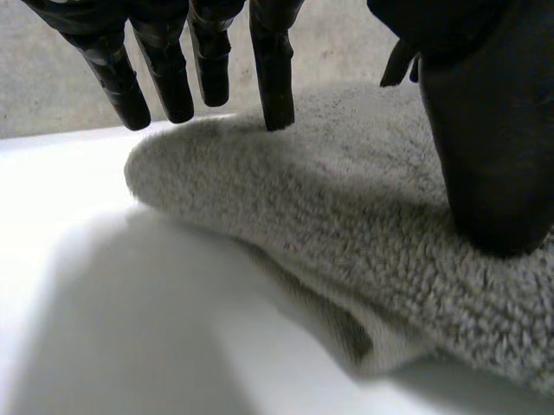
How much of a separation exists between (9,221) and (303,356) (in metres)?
0.279

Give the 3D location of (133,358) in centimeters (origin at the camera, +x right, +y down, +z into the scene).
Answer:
(-8.2, 8.5, 19.2)

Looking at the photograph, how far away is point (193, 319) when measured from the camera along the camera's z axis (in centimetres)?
21.6

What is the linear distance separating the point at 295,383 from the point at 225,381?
1.44 inches

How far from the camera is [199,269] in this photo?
0.844ft

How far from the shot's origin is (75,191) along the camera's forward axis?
0.355 meters

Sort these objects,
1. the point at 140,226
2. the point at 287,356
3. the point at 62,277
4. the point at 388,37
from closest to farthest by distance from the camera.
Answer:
the point at 287,356, the point at 62,277, the point at 140,226, the point at 388,37

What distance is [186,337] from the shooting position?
20.4 cm

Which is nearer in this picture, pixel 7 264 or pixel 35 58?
pixel 7 264

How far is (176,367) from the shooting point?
0.188m

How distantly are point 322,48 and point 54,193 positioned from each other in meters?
0.620

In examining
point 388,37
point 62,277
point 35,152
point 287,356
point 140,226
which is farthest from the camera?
point 388,37

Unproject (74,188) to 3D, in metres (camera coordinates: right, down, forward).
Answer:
(-0.217, -0.024, 0.360)

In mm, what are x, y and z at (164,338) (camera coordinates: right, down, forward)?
(-68, 77, 204)

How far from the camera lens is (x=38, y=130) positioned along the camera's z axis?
1.749 feet

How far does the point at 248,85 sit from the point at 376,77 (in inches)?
13.91

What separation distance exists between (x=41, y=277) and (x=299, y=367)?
0.193m

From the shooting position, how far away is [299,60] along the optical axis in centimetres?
72.8

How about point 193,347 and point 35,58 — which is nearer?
point 193,347

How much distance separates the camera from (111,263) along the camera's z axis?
0.857 ft

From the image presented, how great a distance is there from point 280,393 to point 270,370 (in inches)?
0.54

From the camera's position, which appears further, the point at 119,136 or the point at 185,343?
the point at 119,136

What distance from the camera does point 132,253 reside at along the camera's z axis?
0.273m
